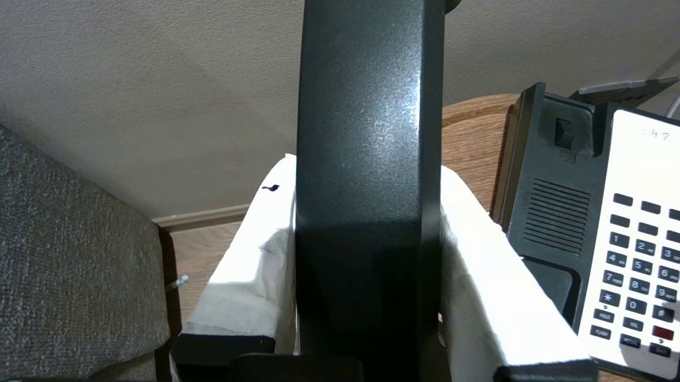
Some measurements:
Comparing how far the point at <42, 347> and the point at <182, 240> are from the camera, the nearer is the point at <42, 347>.
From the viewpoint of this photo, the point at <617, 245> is 308 mm away.
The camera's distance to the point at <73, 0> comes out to 298 mm.
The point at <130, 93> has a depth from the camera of 419 mm.
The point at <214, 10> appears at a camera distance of 335 mm.
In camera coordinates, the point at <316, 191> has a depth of 92 mm.
